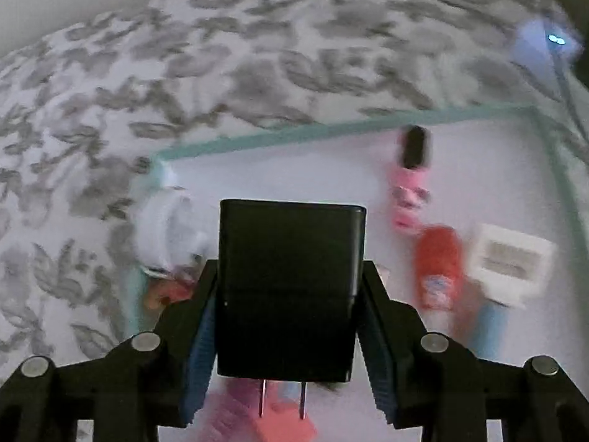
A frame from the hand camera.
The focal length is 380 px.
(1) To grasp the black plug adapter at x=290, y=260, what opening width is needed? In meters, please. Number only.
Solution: 0.037
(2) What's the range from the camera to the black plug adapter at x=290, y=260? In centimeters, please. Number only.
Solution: 9.9
